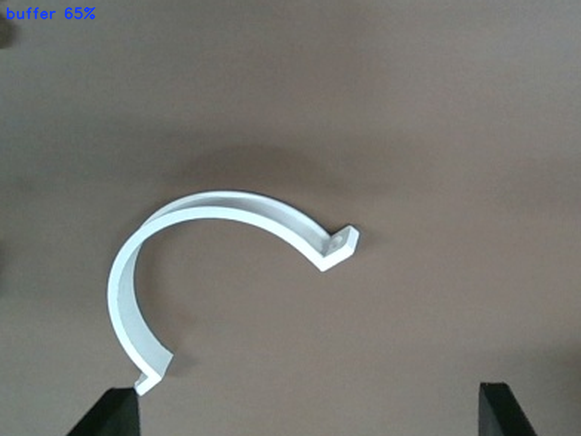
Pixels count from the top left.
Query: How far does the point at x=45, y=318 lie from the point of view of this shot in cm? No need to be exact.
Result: 44 cm from the camera.
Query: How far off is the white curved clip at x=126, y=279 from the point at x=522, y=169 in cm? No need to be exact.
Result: Straight line: 26 cm.
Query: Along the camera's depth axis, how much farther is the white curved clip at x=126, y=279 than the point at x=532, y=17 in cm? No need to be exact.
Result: 11 cm.
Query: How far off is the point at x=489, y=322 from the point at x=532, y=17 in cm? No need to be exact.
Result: That's roughly 20 cm.
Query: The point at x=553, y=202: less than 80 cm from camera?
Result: yes
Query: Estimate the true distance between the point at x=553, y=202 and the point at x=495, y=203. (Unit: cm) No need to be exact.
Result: Best guess: 3 cm.
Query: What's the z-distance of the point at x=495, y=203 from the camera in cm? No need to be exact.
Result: The point at x=495, y=203 sits about 34 cm away.
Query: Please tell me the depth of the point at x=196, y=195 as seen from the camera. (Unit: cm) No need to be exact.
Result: 37 cm from the camera.
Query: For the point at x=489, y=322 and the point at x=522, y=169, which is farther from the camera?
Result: The point at x=489, y=322 is farther.
